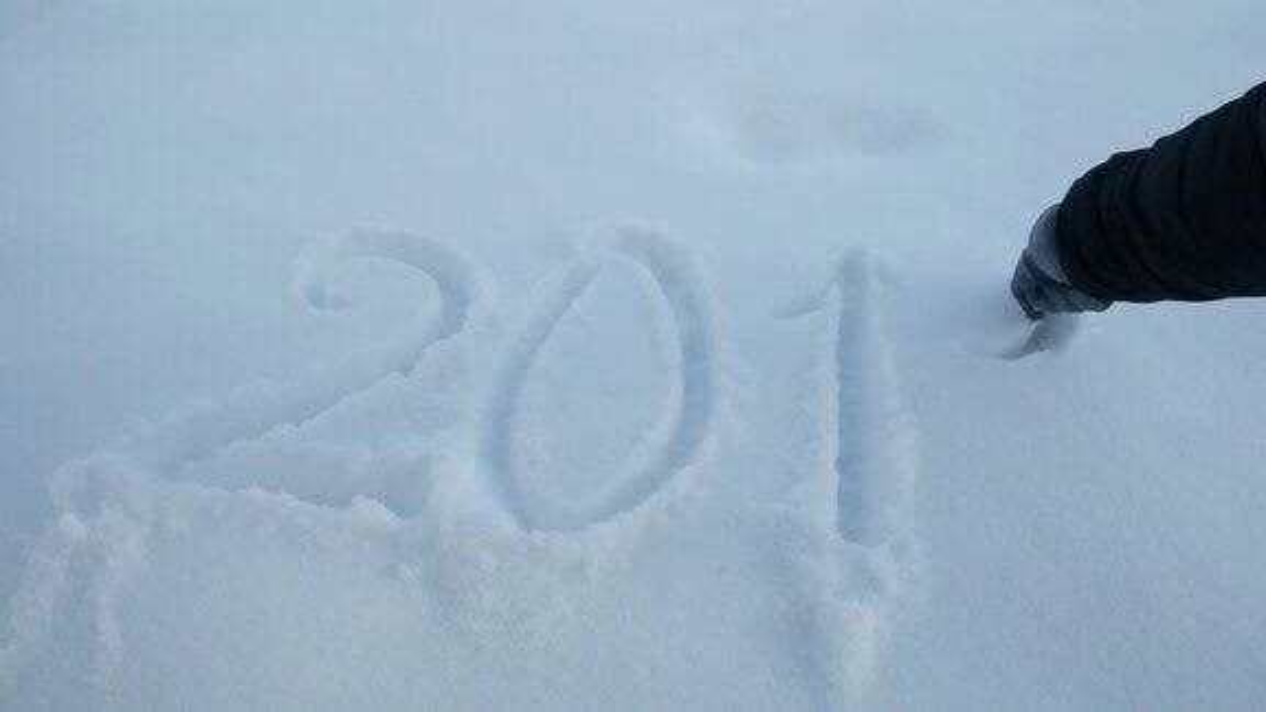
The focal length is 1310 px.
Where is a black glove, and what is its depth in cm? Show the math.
Location: (1047, 275)
Endpoints: (1034, 225), (1060, 313)
Apparent span = sqrt((1060 - 1034)**2 + (313 - 225)**2) = 92 px
Real span ~ 10.0 cm
Depth = focal length * real span / apparent span = 1310 * 10.0 / 92 = 142.4 cm
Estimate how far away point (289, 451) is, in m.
1.46
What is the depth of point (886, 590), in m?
1.33
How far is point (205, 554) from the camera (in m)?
1.36
